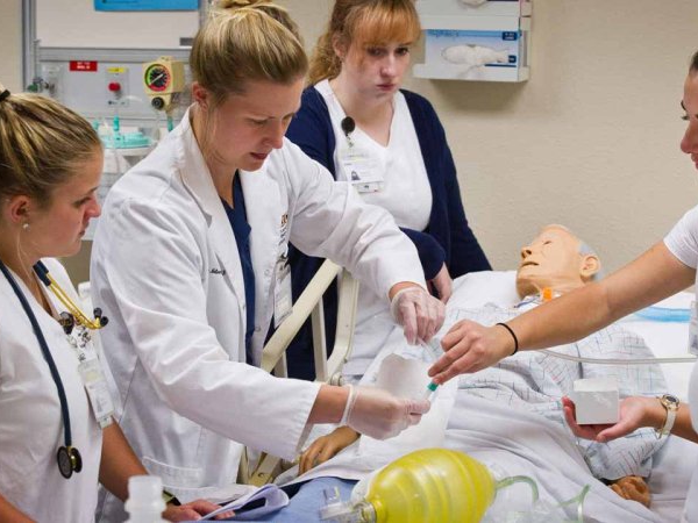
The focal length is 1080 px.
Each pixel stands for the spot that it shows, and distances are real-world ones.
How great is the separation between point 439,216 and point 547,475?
1.54 metres

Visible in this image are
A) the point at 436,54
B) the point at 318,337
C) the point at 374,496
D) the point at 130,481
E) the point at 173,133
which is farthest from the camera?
the point at 436,54

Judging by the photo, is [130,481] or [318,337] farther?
[318,337]

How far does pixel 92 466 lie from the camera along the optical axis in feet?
5.66

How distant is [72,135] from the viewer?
166 centimetres

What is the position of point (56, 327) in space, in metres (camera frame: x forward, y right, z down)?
(1.69, -0.46, 0.10)

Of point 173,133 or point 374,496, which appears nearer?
point 374,496

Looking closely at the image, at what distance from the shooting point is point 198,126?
207cm

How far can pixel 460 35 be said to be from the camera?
407 centimetres

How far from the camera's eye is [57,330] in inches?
66.6

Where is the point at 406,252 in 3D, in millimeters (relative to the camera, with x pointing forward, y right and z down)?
(2497, 133, -20)

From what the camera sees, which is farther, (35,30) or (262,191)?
(35,30)

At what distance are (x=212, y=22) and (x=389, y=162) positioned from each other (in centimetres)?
144

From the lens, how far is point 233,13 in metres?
1.99

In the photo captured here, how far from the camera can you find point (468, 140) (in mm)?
4256

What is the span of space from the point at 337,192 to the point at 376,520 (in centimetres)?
99

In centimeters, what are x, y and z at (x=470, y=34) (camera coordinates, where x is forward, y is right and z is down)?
(406, 46, -85)

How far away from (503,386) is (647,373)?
0.39 metres

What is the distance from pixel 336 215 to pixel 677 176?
78.1 inches

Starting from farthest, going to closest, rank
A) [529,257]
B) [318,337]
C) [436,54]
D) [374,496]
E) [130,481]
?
[436,54]
[529,257]
[318,337]
[374,496]
[130,481]

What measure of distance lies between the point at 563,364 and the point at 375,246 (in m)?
0.55

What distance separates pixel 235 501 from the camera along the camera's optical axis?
1827mm

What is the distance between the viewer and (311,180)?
2.46 m
